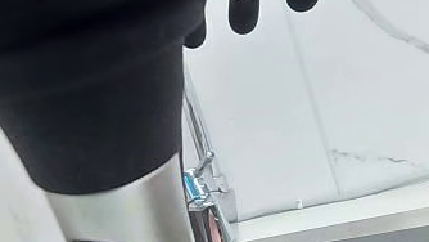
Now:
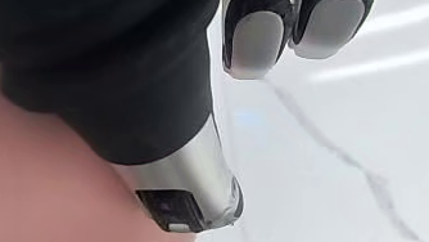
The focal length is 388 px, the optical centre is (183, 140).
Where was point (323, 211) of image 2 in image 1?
[402, 103]
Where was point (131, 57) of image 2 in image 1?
on the gripper
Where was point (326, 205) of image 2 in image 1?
[405, 96]
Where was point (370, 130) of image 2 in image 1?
out of view
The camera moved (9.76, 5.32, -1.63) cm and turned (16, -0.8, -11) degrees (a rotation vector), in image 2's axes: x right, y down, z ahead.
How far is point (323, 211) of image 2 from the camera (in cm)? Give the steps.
Match in image 1: (402, 103)
Lens distortion: small
Corrected for the turn = (402, 103) rotated by (-16, 0.8, 11) degrees = (408, 257)
Disparity in x = 408 - 323 = 85 px
Pixels from centre = 408 - 183 = 225 px
Depth = (focal length * move right - pixels from centre * move ahead) / disparity = (388 * 9.76 - 225 * (-1.63)) / 85 = (3786.88 - (-366.75)) / 85 = 4153.63 / 85 = 48.9 cm
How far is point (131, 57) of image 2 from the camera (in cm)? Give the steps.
Match in image 1: it moves with the camera, so can't triangulate
Estimated depth ≈ 6.1 cm
